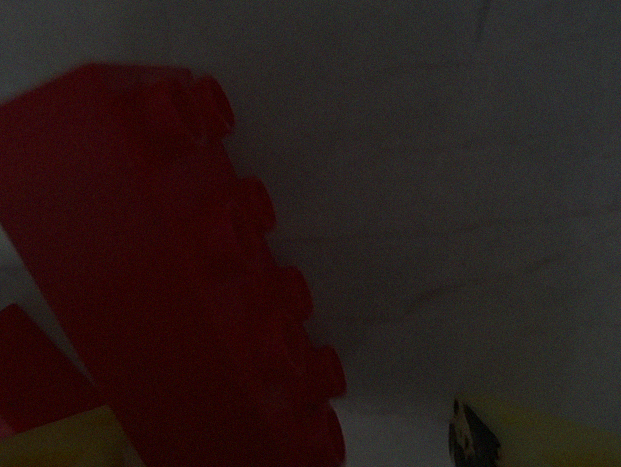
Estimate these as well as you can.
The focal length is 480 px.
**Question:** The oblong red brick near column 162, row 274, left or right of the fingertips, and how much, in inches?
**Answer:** left 0.7

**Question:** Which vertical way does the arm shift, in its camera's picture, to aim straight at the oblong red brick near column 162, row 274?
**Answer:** up

